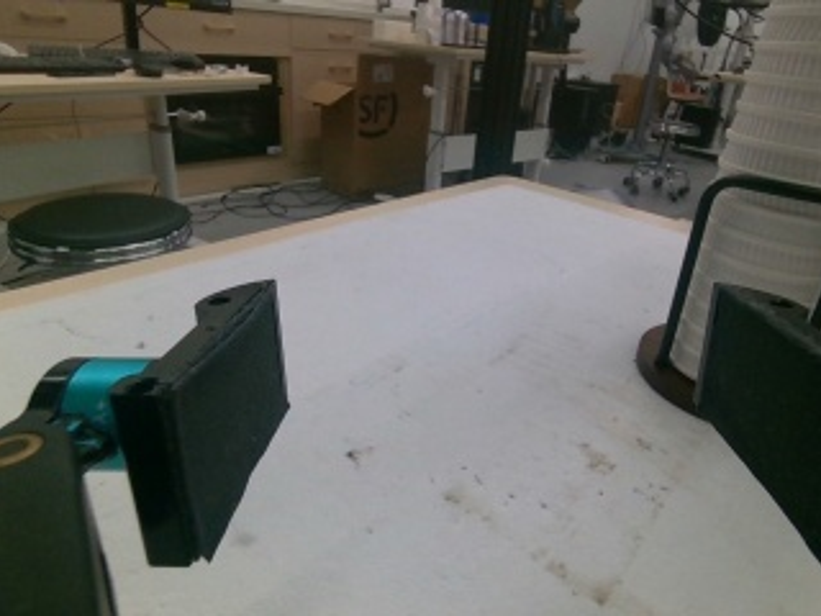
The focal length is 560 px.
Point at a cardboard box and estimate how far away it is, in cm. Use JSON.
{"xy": [375, 114], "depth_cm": 255.9}
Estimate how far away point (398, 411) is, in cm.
28.9
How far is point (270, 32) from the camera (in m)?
2.514
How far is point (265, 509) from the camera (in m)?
0.226
